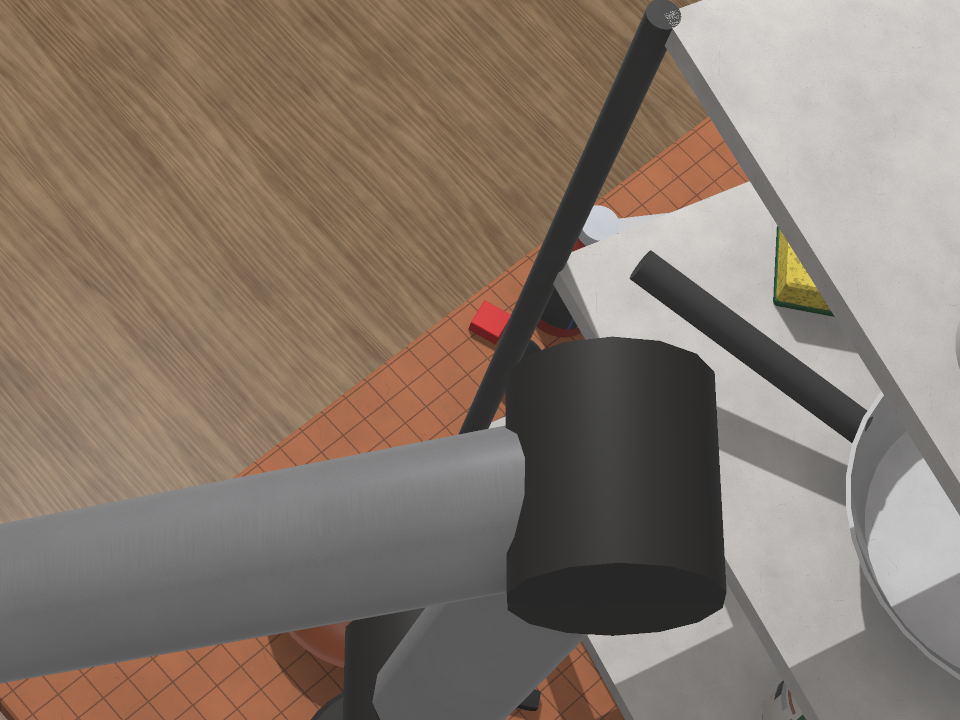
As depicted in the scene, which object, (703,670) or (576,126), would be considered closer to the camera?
(703,670)

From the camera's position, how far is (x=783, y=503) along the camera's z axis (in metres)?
1.285

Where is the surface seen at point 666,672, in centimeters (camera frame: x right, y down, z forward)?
(13.7, 22.9, 151.8)

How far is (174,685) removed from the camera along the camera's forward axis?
146.2 centimetres

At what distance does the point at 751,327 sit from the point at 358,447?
16.01 inches

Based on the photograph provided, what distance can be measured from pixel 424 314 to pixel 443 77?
1.162ft

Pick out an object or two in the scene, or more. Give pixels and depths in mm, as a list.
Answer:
- block (489,322): 1618 mm

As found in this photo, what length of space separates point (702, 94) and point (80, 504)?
146.6cm

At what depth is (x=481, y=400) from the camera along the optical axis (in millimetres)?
1509

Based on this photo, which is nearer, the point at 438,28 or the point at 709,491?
the point at 709,491

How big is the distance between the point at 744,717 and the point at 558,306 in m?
0.341

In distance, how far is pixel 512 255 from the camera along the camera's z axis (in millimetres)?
2639

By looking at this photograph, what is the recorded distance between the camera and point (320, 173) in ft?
8.658

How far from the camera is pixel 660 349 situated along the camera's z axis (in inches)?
36.98

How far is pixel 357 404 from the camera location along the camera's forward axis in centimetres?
158.2

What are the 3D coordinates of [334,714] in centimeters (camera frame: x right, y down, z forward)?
(-10.1, 24.7, 143.9)

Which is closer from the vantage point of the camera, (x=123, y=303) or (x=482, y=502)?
(x=482, y=502)

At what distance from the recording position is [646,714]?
1.501 m
